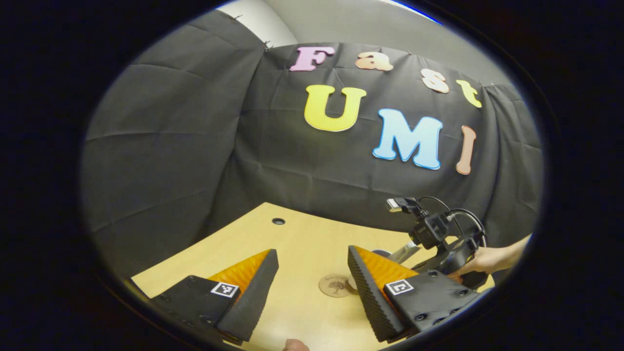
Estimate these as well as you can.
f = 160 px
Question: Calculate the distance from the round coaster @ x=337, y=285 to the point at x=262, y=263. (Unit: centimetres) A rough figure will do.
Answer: Around 39 cm.

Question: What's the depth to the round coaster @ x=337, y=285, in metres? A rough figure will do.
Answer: Around 0.36 m.

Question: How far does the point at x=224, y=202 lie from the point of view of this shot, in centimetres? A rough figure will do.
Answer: Around 107 cm.

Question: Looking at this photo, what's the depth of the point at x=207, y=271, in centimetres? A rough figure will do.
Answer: Around 29 cm.

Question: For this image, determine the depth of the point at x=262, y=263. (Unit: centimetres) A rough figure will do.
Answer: Around 11 cm.

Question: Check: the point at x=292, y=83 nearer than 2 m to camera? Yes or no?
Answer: Yes.

